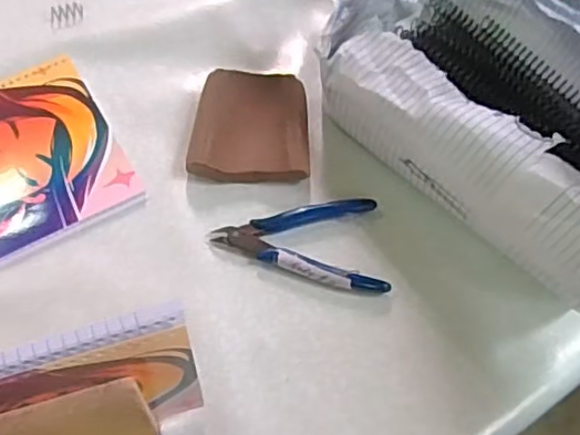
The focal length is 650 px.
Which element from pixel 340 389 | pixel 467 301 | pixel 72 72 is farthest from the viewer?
pixel 72 72

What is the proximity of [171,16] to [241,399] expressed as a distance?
0.335m

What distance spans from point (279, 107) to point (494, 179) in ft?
0.569

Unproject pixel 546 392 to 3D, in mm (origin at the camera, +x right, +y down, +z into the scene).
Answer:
(169, 116, 441)

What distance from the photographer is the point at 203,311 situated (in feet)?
1.455

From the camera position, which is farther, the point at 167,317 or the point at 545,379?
the point at 545,379

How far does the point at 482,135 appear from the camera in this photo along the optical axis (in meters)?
0.416

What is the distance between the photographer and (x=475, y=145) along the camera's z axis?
418 millimetres

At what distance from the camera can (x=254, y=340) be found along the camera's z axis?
17.20 inches

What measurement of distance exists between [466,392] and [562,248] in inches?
4.44

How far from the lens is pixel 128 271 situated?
0.453 metres

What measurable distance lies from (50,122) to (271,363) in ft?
0.830

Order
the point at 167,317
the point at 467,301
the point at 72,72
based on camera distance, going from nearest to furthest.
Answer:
1. the point at 167,317
2. the point at 467,301
3. the point at 72,72

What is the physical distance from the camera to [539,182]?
0.395 m

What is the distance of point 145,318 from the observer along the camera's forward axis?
0.914 feet

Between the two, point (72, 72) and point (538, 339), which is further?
point (72, 72)

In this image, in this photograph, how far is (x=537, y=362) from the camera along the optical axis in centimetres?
44.7

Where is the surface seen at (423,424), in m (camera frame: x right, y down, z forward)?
(0.085, 0.133, 0.421)

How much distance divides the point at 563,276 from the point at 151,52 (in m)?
0.361

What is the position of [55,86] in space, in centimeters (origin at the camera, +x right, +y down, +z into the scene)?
(-18.6, -10.4, 51.2)

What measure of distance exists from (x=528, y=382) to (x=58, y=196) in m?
0.352

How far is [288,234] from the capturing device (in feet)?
1.535

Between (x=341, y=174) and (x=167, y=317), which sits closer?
(x=167, y=317)
